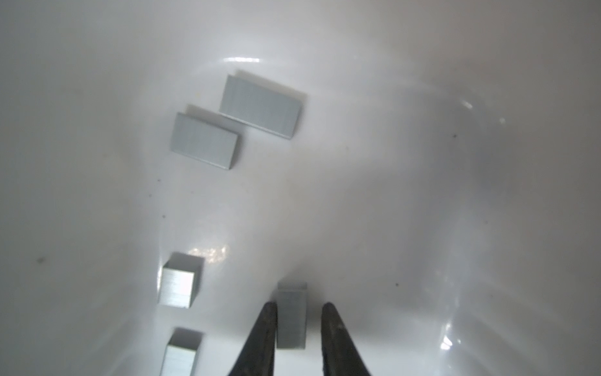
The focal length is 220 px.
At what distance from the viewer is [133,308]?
0.305 ft

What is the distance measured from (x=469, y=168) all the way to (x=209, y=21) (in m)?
0.110

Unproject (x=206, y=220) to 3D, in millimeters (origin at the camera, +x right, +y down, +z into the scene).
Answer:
(-38, 12, 87)

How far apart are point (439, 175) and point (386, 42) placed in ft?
0.169

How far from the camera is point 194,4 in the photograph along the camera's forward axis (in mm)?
71

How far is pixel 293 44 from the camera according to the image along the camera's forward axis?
0.248 ft

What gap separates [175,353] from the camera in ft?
0.319

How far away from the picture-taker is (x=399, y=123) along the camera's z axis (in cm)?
8.4

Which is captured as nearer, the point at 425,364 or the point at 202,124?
the point at 202,124

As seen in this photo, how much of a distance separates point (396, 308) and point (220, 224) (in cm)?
8.5

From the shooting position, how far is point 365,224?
92 millimetres

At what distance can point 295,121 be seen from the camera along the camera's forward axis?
80 millimetres

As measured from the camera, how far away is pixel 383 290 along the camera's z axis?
9.8 centimetres

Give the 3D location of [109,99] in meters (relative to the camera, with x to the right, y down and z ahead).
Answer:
(-0.067, -0.029, 0.075)

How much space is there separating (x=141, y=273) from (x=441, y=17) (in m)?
0.146

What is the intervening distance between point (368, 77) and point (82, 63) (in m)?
0.099

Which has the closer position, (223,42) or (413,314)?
(223,42)

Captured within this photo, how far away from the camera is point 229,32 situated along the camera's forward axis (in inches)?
2.90

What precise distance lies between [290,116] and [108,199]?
2.98 inches

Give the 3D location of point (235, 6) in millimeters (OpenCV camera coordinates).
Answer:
(-22, -56, 72)
